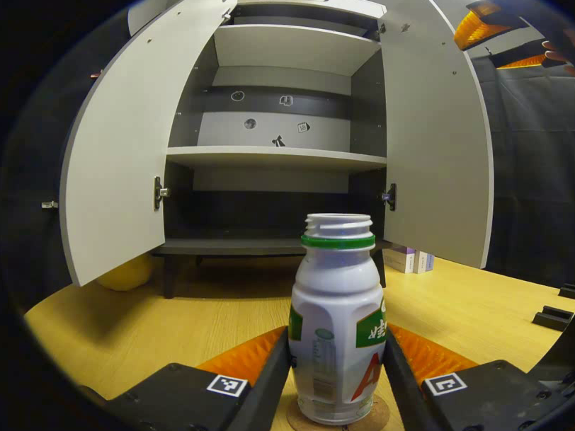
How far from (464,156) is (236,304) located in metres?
0.49

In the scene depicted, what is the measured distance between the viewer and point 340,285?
96mm

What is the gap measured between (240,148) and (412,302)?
47.7cm

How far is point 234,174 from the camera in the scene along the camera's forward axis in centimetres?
64.9

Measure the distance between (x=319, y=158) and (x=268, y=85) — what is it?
454 mm

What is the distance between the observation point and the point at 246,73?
63.9 centimetres

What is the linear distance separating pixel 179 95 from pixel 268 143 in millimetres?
349

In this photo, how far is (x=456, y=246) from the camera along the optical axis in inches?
10.24

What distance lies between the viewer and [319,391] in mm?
98

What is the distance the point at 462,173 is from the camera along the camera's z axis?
0.25 meters

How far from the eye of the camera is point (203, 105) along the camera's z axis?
1.984ft

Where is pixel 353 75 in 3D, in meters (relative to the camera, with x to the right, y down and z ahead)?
(0.206, -0.592, 0.660)

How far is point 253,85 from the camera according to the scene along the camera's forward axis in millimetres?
648

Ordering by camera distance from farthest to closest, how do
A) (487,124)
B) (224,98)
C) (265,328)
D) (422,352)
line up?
(224,98)
(265,328)
(487,124)
(422,352)

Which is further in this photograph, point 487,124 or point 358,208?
point 358,208

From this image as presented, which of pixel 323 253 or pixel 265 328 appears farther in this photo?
pixel 265 328

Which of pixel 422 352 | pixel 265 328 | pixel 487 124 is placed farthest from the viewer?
pixel 265 328

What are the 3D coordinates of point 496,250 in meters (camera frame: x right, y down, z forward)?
(1.169, 0.228, 0.861)

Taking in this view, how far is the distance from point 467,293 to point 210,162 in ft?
2.29

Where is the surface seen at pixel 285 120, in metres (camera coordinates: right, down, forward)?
(-0.018, -0.346, 0.675)

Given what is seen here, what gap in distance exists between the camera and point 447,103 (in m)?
0.26

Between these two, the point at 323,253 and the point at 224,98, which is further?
the point at 224,98

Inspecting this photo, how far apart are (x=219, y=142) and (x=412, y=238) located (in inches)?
24.03
